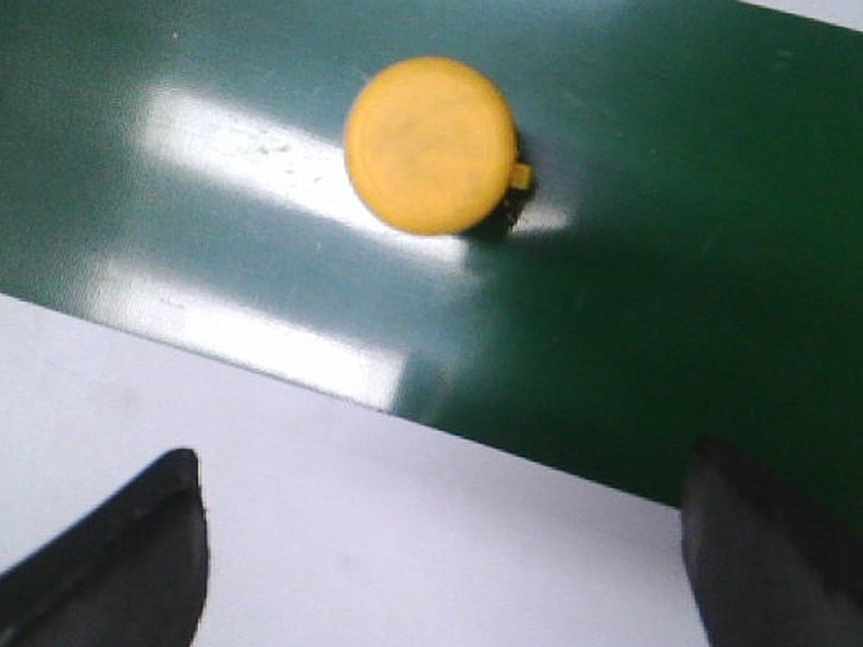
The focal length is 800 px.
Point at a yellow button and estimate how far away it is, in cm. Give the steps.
Pixel: (431, 131)
Edges: (402, 63), (459, 230)
Size in the image = √((459 - 402)² + (230 - 63)²) = 176 px
Actual size ≈ 3.5 cm
Distance from the camera = focal length · actual size / size in the image = 800 · 3.5 / 176 = 15.9 cm
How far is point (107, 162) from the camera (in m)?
0.253
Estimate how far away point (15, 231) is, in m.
0.258
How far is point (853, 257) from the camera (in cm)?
23.3
